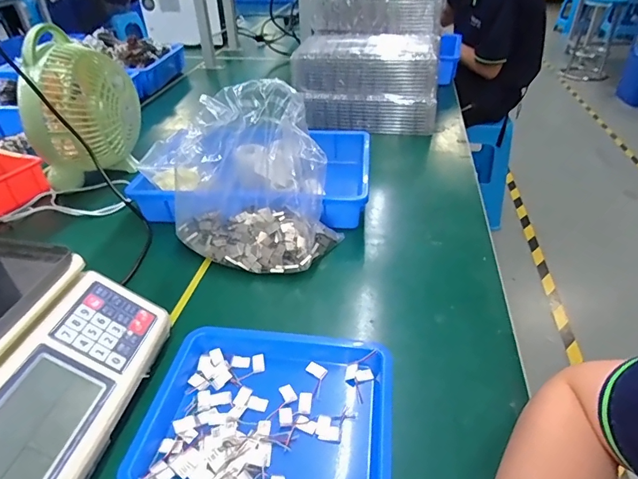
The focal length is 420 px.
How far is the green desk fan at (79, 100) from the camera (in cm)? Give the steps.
Edges: (55, 25), (55, 190)
Real size ≈ 28.1 cm
Size in pixels = 190 - 25 = 165 px
Distance = focal length × real size / size in pixels = 420 × 28.1 / 165 = 71.5 cm
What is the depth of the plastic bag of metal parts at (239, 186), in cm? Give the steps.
Edges: (222, 88), (295, 273)
Real size ≈ 25.3 cm
Size in pixels = √((295 - 222)² + (273 - 88)²) = 199 px
Distance = focal length × real size / size in pixels = 420 × 25.3 / 199 = 53.4 cm
